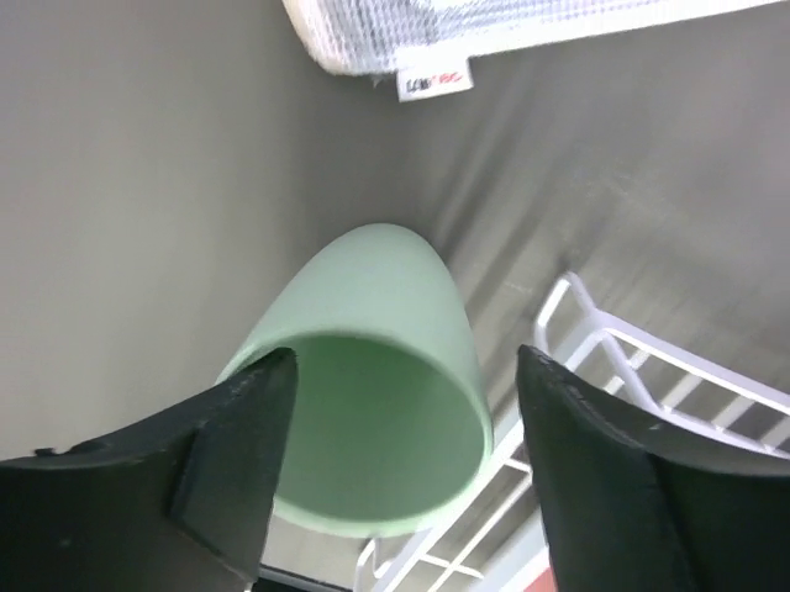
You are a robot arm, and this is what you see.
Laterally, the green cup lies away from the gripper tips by 5 mm to the left.
